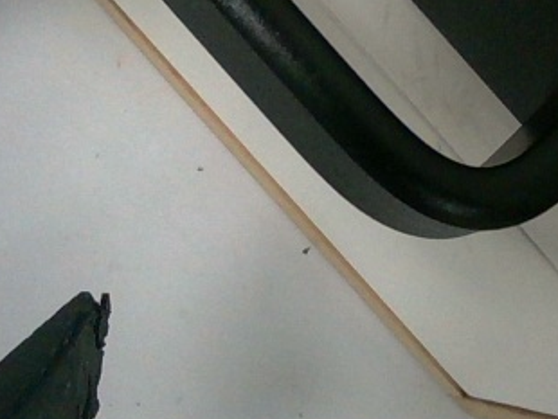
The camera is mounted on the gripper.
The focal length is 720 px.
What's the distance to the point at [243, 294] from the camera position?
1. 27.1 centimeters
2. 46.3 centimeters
1.
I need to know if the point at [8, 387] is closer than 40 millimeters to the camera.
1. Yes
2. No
2.
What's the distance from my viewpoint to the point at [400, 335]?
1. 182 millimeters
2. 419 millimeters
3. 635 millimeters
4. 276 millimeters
4.
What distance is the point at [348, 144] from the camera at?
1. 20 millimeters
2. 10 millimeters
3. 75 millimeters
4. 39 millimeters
3.
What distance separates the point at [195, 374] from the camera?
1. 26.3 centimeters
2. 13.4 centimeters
1.
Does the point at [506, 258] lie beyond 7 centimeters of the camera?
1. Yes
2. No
1.
